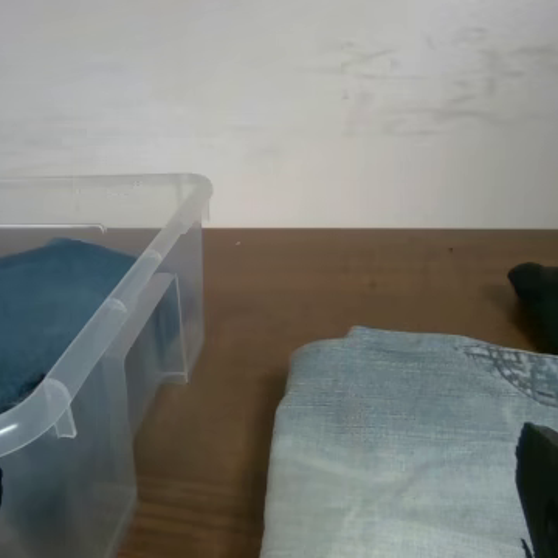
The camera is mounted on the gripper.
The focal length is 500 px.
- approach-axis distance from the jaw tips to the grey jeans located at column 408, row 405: 14.9 centimetres
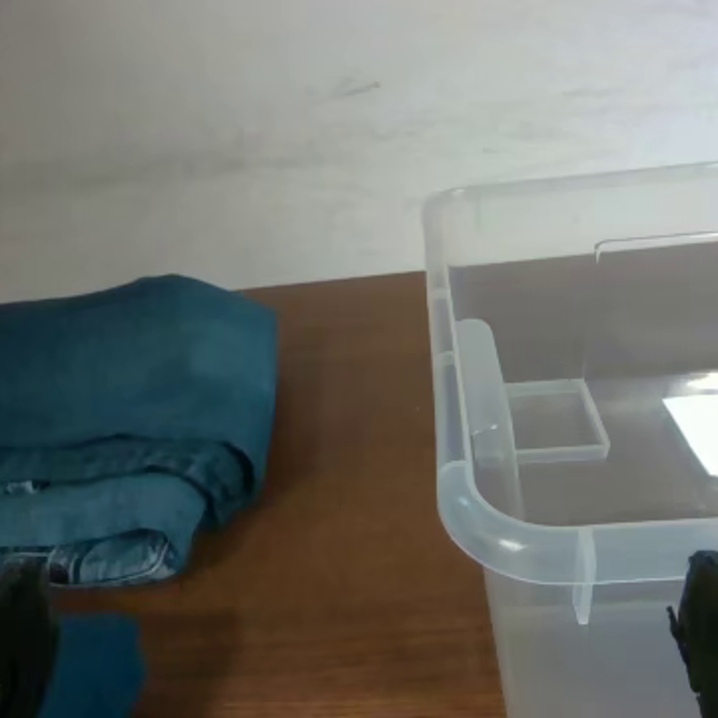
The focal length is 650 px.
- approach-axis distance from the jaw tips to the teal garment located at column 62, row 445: 22.8 centimetres
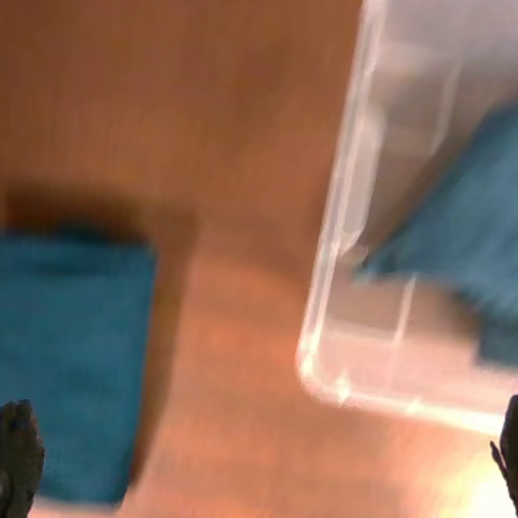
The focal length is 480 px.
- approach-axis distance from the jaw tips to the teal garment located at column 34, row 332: 25.0 centimetres
